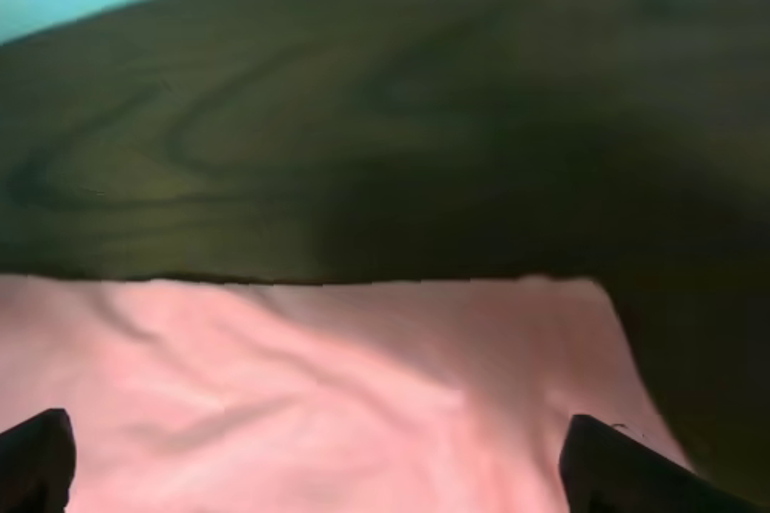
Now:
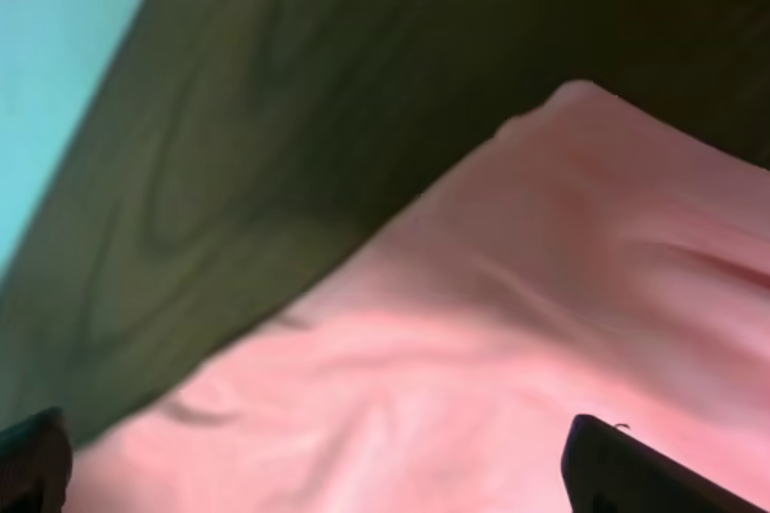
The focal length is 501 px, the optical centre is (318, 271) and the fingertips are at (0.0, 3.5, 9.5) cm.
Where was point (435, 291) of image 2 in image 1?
[415, 357]
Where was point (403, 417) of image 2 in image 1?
[313, 428]
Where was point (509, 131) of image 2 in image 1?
[534, 284]
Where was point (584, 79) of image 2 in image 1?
[604, 287]
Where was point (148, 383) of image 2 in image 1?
[70, 256]
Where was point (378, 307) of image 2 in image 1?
[356, 340]
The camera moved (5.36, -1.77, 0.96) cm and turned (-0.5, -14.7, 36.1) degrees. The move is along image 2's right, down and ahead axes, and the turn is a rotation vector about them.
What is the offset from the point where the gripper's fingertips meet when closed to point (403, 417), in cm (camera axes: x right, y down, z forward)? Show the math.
Match in image 1: (313, 428)
Lens distortion: small
With the camera's turn undone = (313, 428) rotated by (0.5, 14.7, -36.1) degrees = (534, 363)
Shift in x = 534 - 403 = 131 px
Pixels from centre = 534 - 318 = 216 px
Depth = (focal length × move right - pixels from centre × move ahead) / shift = (501 × 5.36 - 216 × 0.96) / 131 = (2685.36 - 207.36) / 131 = 2478 / 131 = 18.9 cm
Right of the camera = (x - centre x) × depth / focal length = (403 - 318) × 18.9 / 501 = 3.2 cm
Down from the camera = (y - centre y) × depth / focal length = (417 - 271) × 18.9 / 501 = 5.5 cm
From the fingertips = (right, down, depth) - fingertips = (3.2, 5.5, 18.9) - (0.0, 3.5, 9.5) = (3.2, 2.0, 9.4) cm
If I closed now, would that point be between the fingertips? no
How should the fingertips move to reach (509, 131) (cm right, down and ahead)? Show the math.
Match in image 1: (534, 284)
Lens distortion: small
With the camera's turn undone = (534, 284) rotated by (0.5, 14.7, -36.1) degrees = (658, 88)
Shift in x = 658 - 509 = 149 px
Pixels from centre = 658 - 318 = 340 px
Depth = (focal length × move right - pixels from centre × move ahead) / shift = (501 × 5.36 - 340 × 0.96) / 149 = (2685.36 - 326.4) / 149 = 2358.96 / 149 = 15.8 cm
Right of the camera = (x - centre x) × depth / focal length = (509 - 318) × 15.8 / 501 = 6.0 cm
Down from the camera = (y - centre y) × depth / focal length = (131 - 271) × 15.8 / 501 = -4.4 cm
From the fingertips = (right, down, depth) - fingertips = (6.0, -4.4, 15.8) - (0.0, 3.5, 9.5) = (6.0, -7.9, 6.3) cm
If I closed now, would that point be between the fingertips? no
